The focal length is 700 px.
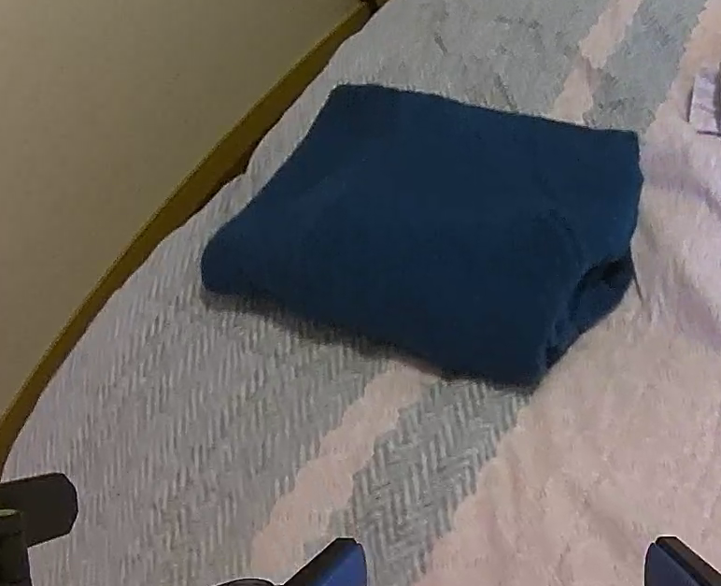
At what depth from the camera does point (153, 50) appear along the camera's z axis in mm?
1421

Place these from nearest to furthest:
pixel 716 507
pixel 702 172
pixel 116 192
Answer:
pixel 716 507
pixel 702 172
pixel 116 192

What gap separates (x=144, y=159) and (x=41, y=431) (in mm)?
1083

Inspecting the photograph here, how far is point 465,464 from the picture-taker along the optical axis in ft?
1.343

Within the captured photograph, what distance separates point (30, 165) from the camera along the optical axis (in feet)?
4.205

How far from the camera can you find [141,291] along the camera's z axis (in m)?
0.576

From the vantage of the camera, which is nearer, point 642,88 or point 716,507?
point 716,507

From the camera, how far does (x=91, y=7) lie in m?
1.264

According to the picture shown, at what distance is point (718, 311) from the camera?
1.427ft

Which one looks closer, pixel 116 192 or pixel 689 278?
pixel 689 278

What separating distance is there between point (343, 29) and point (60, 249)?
3.129ft

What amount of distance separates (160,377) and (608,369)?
32.8 cm

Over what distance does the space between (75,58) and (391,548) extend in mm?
1255

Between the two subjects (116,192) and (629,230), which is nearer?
(629,230)

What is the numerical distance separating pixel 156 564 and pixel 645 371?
0.351 meters

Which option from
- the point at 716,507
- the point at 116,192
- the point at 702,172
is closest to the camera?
the point at 716,507

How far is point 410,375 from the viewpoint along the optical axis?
0.471m

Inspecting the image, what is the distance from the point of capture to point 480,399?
1.454ft

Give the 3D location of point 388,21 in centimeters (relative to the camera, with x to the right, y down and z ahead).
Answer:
(2.0, -30.9, 75.1)

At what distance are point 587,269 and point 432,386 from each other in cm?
13.2

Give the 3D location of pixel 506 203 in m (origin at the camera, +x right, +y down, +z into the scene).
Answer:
(0.101, -0.064, 0.480)

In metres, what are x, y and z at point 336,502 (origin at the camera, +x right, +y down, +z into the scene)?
(-0.017, 0.127, 0.412)

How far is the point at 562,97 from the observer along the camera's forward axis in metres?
0.606
